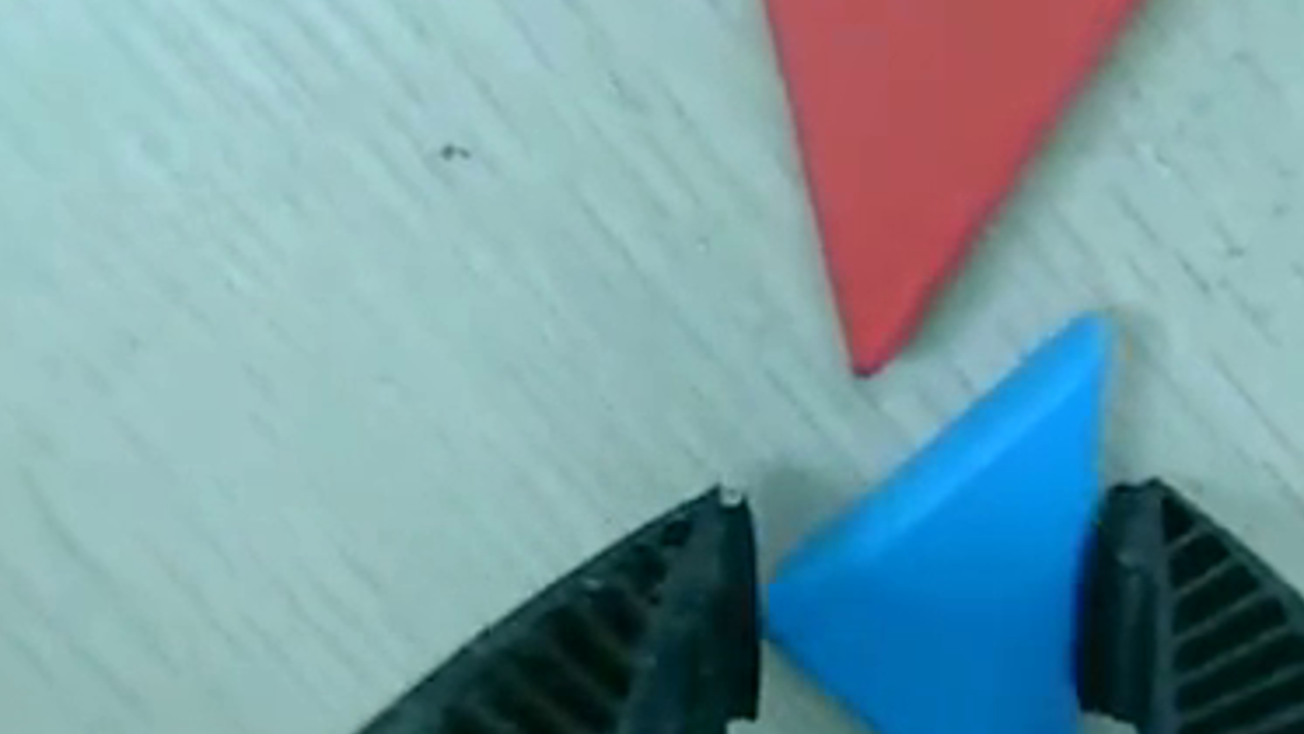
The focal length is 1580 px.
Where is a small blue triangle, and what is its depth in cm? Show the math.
Position in the image: (952, 644)
Endpoints: (773, 575), (1079, 601)
Span in the image = sqrt((1079 - 773)^2 + (601 - 575)^2) = 307 px
Physical span: about 2.3 cm
Distance = focal length * physical span / span in the image = 1580 * 2.3 / 307 = 11.8 cm
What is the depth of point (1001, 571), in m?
0.117
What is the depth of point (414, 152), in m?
0.114
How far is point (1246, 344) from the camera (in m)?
0.118
